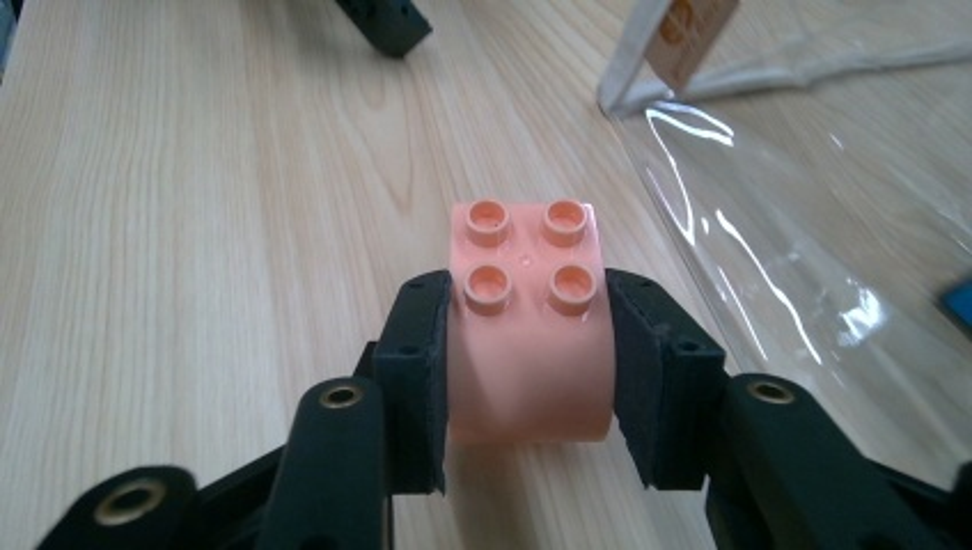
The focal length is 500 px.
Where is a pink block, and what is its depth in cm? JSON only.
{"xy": [530, 333], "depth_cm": 8.1}
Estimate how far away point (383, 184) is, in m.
0.160
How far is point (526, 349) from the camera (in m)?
0.080
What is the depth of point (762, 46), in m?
0.207
